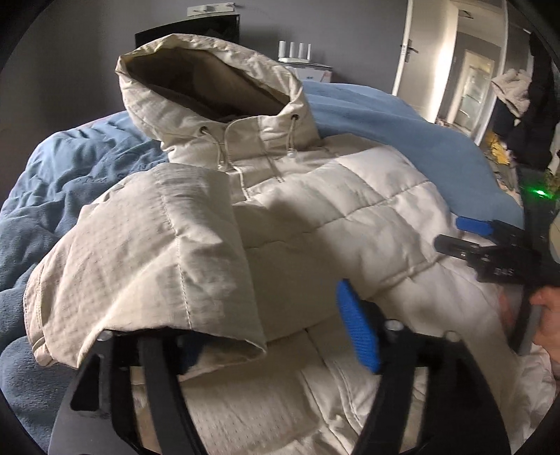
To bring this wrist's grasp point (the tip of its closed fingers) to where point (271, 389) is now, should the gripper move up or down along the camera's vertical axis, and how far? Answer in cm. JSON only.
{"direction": "down", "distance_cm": 7.6}

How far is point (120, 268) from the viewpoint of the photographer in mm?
101

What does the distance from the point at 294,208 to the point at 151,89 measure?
0.268m

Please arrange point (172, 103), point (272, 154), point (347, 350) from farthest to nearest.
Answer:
point (272, 154) → point (172, 103) → point (347, 350)

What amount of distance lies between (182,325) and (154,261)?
4.5 cm

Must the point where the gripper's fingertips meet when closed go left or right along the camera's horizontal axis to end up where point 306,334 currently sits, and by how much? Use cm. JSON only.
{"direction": "right", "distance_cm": 2.2}

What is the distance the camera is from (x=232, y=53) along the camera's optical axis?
0.222m

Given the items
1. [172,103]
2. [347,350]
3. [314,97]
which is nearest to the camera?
[347,350]

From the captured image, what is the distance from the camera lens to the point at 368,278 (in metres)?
0.184

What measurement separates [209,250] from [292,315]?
0.089 m

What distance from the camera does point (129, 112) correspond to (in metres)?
0.230

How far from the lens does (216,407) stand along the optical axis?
0.100 metres

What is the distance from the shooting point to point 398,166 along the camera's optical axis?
30.0 cm

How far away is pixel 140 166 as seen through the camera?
321 mm

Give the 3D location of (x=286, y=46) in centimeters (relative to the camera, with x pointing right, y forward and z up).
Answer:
(4.8, 117.8, 135.0)

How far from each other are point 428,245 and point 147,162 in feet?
1.517

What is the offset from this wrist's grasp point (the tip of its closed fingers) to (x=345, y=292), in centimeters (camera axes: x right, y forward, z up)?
(3.3, -2.8, 0.2)

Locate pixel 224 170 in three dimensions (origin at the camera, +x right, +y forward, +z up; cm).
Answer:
(-8.3, 30.3, 8.5)

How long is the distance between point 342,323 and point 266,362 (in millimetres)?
74

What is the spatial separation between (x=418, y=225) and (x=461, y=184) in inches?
10.24

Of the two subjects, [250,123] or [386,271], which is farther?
[250,123]

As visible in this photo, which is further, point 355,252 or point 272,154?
point 272,154

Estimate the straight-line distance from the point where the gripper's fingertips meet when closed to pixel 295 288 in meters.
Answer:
0.047

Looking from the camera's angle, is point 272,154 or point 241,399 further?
point 272,154

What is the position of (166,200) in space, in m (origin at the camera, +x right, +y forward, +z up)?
(-0.078, 0.132, 0.019)

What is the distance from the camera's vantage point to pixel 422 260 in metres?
0.205

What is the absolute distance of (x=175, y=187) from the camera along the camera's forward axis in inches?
5.63
